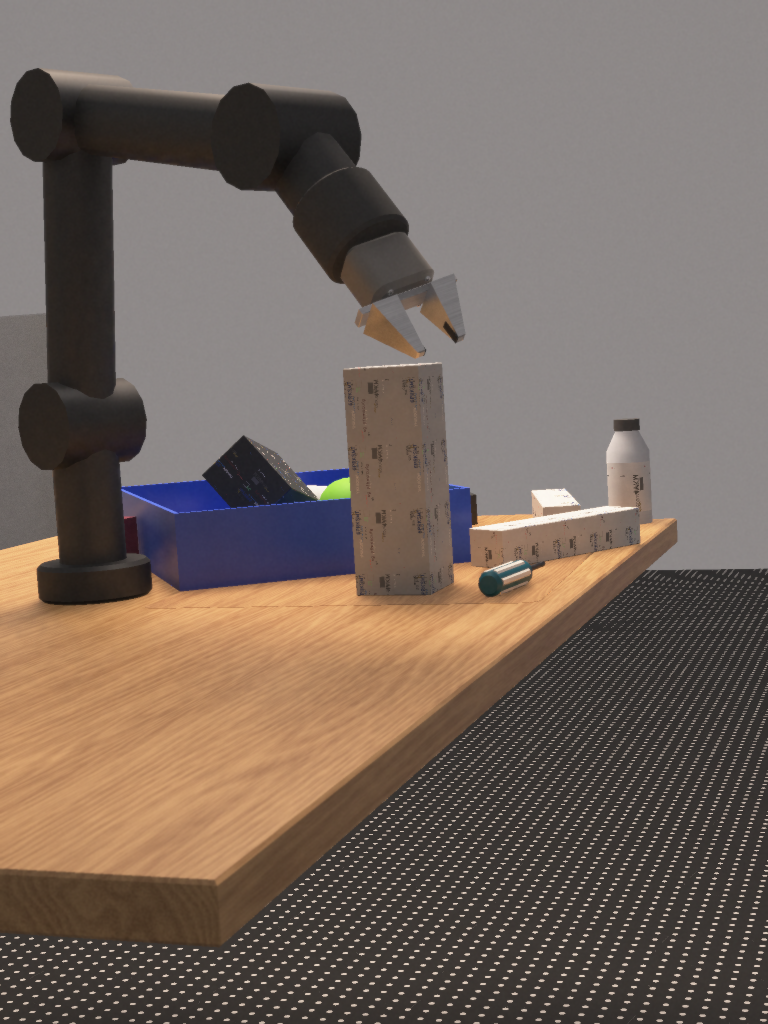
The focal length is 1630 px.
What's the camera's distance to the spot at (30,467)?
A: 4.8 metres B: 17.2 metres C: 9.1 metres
A
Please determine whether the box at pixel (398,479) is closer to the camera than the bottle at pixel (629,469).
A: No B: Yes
B
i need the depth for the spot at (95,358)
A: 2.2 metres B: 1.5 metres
B
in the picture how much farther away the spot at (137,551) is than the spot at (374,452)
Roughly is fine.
0.3 metres
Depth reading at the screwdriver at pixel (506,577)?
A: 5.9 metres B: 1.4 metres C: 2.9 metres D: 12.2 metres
B
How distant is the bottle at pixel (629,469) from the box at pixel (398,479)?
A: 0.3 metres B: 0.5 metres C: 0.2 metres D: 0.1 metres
B
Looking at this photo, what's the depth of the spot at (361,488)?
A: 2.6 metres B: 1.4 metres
B
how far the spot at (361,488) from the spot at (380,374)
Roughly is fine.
0.1 metres
